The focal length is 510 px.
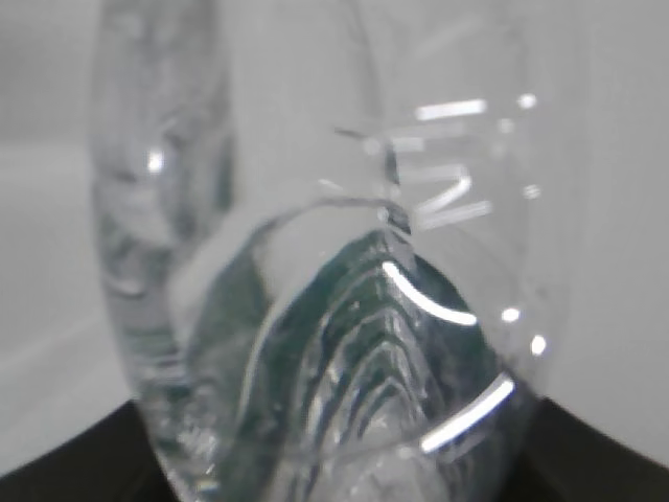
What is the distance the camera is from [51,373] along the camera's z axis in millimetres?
218

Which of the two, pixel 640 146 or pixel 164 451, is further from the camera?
pixel 640 146

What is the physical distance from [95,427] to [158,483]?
1.6 cm

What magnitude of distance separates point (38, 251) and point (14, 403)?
0.197ft

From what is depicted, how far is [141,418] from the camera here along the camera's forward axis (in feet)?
0.258

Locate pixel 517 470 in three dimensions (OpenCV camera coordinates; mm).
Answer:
(24, 32, 70)

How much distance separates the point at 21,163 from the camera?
202mm

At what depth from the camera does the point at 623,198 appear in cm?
37.0

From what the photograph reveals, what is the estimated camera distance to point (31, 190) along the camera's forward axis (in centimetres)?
20.7

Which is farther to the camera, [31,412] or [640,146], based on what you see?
[640,146]

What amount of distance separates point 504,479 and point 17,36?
22.0 centimetres

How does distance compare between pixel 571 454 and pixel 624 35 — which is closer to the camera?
pixel 571 454

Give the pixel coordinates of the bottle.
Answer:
(335, 293)

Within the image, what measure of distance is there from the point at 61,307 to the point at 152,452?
17.9 centimetres

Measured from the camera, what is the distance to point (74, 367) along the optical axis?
22.9 cm

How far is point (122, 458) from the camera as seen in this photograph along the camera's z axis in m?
0.067

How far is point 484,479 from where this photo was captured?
8.5cm

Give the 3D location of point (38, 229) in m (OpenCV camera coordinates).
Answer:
(-0.121, -0.001, 0.210)
